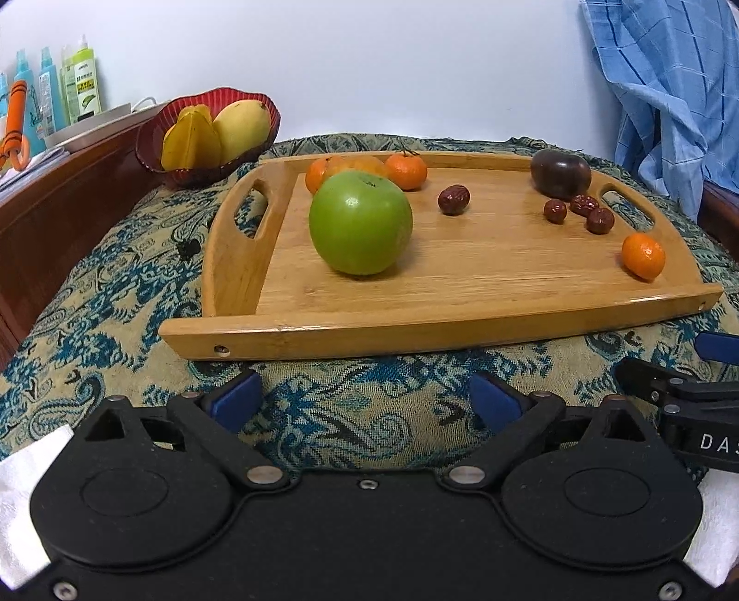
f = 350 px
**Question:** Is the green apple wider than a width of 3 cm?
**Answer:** yes

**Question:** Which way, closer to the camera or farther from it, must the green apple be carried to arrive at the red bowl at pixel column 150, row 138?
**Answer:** farther

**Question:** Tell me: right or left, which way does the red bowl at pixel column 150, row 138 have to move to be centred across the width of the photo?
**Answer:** right

